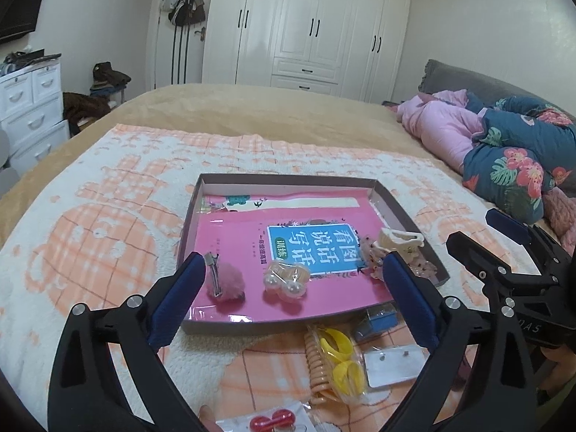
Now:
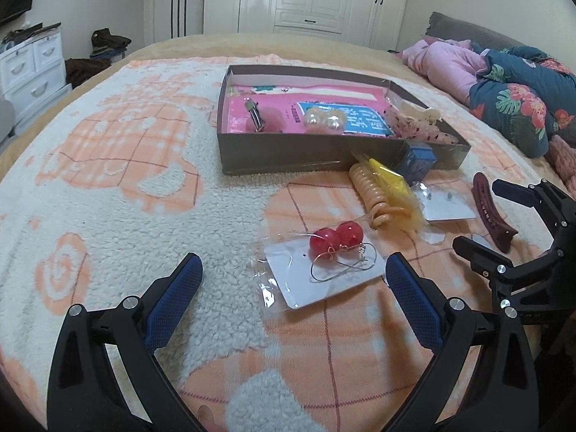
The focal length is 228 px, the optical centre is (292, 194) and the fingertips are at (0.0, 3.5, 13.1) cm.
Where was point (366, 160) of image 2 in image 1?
[318, 337]
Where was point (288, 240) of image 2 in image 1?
[236, 416]
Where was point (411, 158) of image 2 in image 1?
[369, 326]
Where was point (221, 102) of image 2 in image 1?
[185, 237]
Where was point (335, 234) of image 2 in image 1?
[269, 422]
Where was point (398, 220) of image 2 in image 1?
[333, 402]
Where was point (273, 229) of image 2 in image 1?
[226, 402]
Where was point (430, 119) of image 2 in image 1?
[409, 249]
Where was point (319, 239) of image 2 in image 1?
[256, 425]
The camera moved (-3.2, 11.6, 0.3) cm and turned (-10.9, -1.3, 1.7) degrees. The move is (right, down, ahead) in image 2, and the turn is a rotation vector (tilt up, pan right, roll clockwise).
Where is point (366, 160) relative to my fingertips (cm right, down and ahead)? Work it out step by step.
In image 1: (318, 337)
Lens distortion: too large to triangulate
Estimated depth ≈ 18.2 cm
Right of the camera ≈ 6.1 cm
Down from the camera ≈ -2.8 cm
Offset = (right, down, depth) - fingertips = (6.1, -2.8, 18.2) - (0.0, 3.5, 13.1) = (6.1, -6.3, 5.1) cm
Between the fingers? no
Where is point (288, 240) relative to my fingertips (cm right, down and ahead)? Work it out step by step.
In image 1: (236, 416)
Lens distortion: too large to triangulate
Estimated depth ≈ 12.7 cm
Right of the camera = (x - centre x) × depth / focal length = (288 - 292) × 12.7 / 228 = -0.2 cm
Down from the camera = (y - centre y) × depth / focal length = (240 - 194) × 12.7 / 228 = 2.6 cm
Offset = (right, down, depth) - fingertips = (-0.2, 2.6, 12.7) - (0.0, 3.5, 13.1) = (-0.2, -0.9, -0.4) cm
Between the fingers? yes
